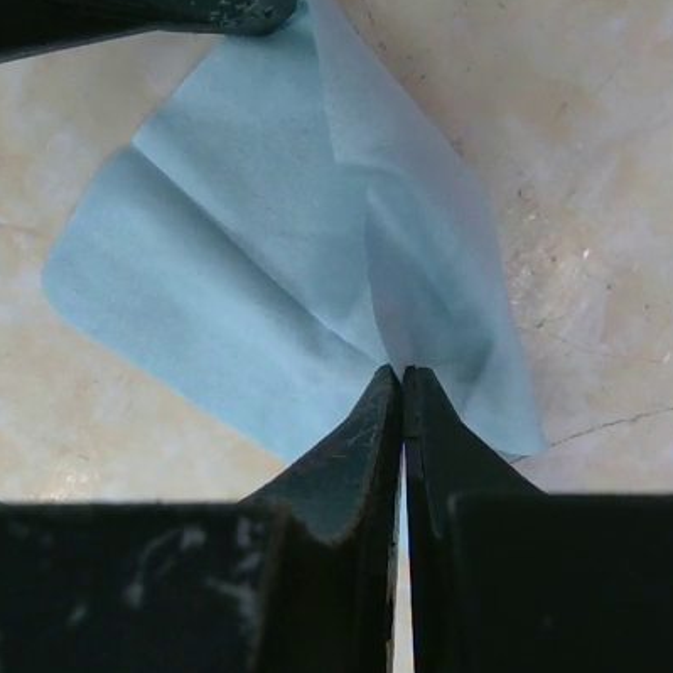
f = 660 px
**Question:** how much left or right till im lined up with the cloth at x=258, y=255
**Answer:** left: 36 millimetres

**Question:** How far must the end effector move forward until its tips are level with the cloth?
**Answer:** 29 millimetres

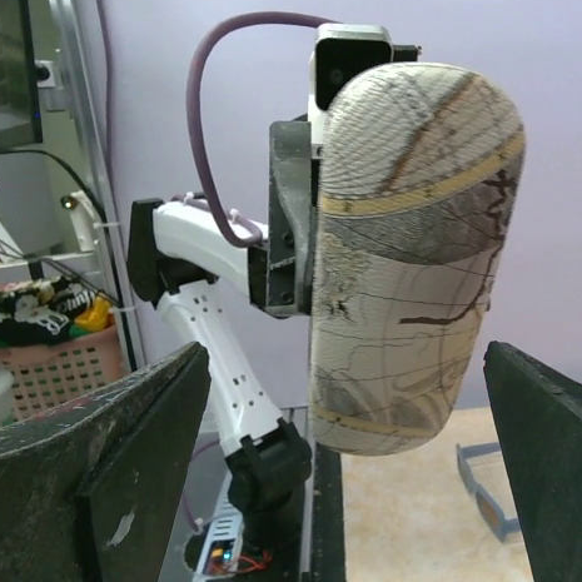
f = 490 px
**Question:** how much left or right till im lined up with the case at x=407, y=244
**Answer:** right: 17 millimetres

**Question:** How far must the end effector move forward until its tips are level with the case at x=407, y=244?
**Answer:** 22 millimetres

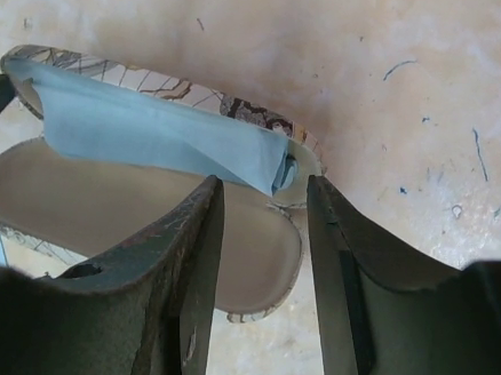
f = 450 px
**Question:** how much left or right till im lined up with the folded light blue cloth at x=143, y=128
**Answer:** left: 64 millimetres

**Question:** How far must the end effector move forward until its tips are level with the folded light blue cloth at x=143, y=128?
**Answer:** 61 millimetres

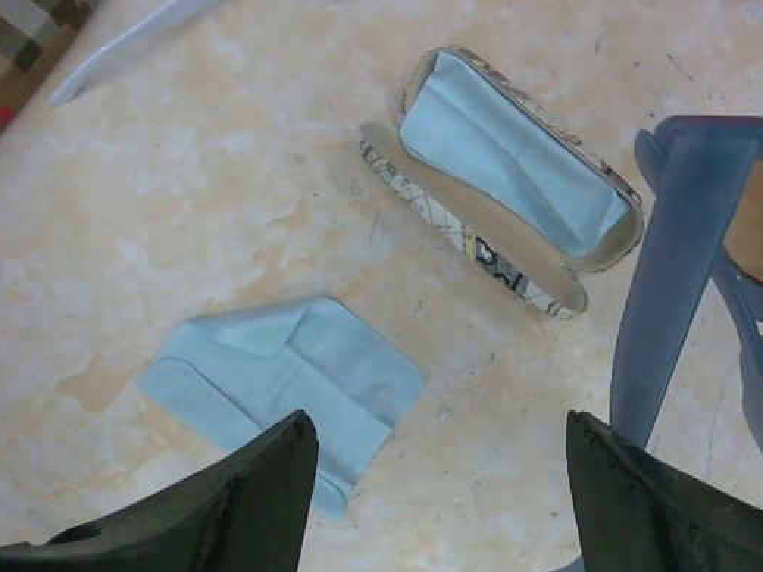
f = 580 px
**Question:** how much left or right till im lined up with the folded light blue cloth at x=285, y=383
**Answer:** left: 91 millimetres

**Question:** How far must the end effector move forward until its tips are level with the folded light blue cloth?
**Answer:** 120 millimetres

